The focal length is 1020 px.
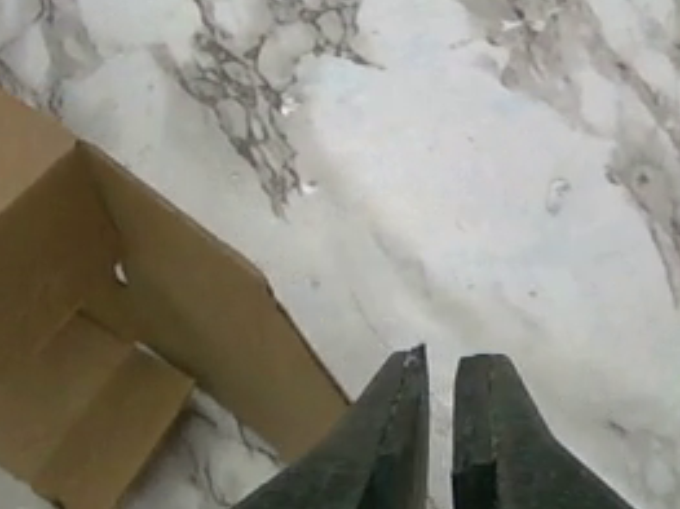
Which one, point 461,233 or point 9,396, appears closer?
point 9,396

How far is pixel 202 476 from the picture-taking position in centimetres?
28.6

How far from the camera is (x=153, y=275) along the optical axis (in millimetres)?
243

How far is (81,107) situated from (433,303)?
0.421 feet

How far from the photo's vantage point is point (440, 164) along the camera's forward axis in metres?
0.31

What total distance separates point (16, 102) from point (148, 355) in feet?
0.26

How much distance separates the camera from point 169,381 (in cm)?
27.8

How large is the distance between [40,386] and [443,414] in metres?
0.10

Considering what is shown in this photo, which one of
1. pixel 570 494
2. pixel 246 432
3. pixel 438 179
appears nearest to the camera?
pixel 570 494

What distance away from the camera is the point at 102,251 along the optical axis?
0.24 metres

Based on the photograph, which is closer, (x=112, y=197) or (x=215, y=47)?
(x=112, y=197)

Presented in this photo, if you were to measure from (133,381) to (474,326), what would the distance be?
0.09 metres

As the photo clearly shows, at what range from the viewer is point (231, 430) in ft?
0.95

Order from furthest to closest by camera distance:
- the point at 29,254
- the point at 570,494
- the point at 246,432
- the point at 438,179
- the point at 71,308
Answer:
the point at 438,179, the point at 246,432, the point at 71,308, the point at 29,254, the point at 570,494

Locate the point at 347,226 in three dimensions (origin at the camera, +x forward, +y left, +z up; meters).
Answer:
(0.308, -0.003, 0.009)

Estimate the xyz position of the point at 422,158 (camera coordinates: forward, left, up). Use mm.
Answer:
(312, -26, 29)

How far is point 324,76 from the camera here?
12.86 inches

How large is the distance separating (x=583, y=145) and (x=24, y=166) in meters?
0.17

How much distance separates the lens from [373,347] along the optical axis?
0.29m

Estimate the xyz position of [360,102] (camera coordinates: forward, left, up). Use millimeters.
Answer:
(322, -7, 48)

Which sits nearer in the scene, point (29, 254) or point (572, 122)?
point (29, 254)

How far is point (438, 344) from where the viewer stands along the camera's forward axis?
291 mm

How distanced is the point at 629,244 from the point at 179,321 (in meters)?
0.13
